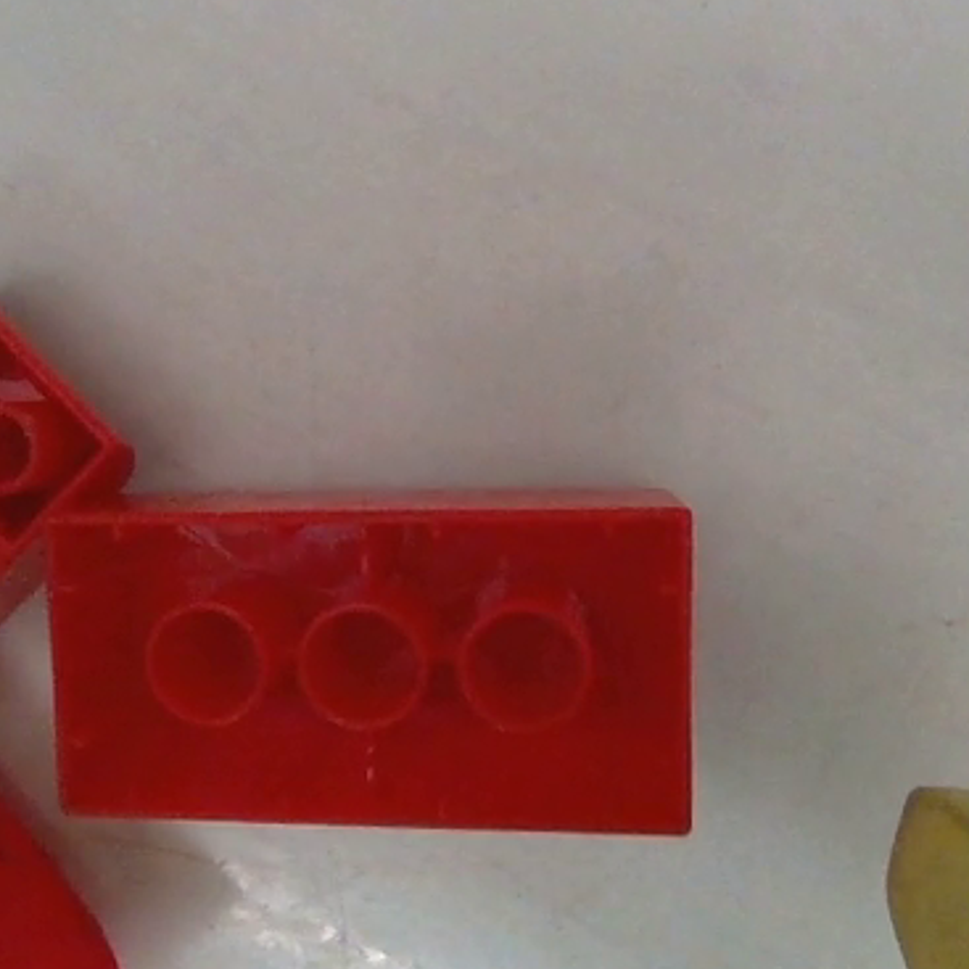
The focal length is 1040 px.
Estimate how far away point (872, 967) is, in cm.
11.9
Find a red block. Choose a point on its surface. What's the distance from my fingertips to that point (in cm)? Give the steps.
Where the fingertips would meet: pixel (421, 835), depth ≈ 9.4 cm
Red block: pixel (368, 661), depth ≈ 10.3 cm
Forward = object depth - fingertip depth = 10.3 - 9.4 = 0.9 cm
Right of the fingertips ≈ -0.5 cm
Down from the fingertips ≈ -1.4 cm
Total distance = √(forward² + right² + down²) = √(0.9² + (-0.5)² + (-1.4)²) = 1.7 cm
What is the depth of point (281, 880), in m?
0.128
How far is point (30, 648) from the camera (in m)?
0.129
